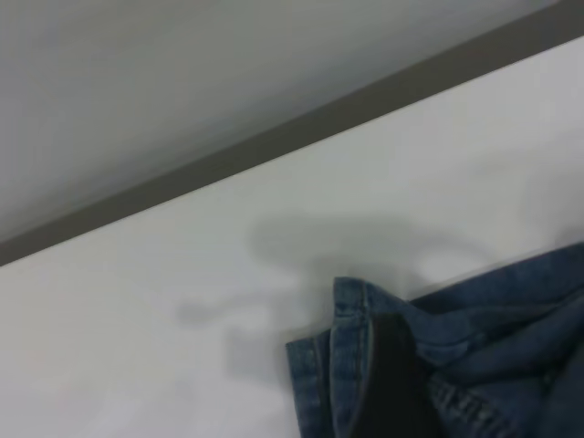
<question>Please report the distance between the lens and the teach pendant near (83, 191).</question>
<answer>This photo doesn't show any teach pendant.</answer>
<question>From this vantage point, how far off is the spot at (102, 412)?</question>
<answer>Roughly 30.5 centimetres.</answer>
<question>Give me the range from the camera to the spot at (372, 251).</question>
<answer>Roughly 30.8 centimetres.</answer>
